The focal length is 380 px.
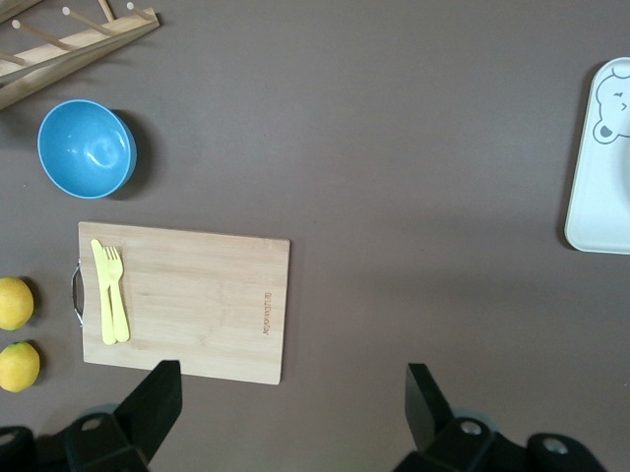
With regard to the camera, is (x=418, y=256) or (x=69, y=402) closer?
(x=418, y=256)

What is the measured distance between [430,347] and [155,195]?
49.1cm

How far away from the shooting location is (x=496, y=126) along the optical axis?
54.0 centimetres

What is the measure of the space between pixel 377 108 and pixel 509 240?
0.908 feet

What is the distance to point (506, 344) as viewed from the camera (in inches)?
23.46

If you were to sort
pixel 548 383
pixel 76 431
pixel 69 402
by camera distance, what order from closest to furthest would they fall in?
pixel 76 431 < pixel 548 383 < pixel 69 402

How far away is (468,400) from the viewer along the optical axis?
616 millimetres

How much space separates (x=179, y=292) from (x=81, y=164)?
238 millimetres

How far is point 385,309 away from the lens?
59.6cm

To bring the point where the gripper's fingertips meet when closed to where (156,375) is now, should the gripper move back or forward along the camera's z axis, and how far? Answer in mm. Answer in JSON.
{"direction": "back", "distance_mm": 29}

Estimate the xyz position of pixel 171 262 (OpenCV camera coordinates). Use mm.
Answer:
(-226, 34, 589)

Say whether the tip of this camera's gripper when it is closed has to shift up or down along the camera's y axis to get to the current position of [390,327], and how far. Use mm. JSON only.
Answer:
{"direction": "down", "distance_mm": 76}

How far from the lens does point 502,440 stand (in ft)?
0.35

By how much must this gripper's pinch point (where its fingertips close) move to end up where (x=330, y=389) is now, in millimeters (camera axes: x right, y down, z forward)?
(30, 184, 461)

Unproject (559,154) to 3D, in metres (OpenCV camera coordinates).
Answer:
(0.347, -0.123, 0.543)

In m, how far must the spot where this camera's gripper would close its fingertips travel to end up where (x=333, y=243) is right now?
0.42

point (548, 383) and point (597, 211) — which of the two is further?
point (548, 383)

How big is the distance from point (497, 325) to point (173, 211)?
0.53m

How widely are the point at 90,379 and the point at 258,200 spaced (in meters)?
0.43

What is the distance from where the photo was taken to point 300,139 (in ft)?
1.83

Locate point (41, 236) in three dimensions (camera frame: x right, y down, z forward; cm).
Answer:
(-44.1, -0.6, 60.4)

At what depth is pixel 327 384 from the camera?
2.045 ft

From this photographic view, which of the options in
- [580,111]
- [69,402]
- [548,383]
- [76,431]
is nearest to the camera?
[76,431]

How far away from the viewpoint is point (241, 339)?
0.60 metres

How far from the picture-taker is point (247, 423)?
2.112 feet

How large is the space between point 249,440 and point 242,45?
0.63 metres

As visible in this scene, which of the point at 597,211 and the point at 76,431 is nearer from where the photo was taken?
the point at 76,431
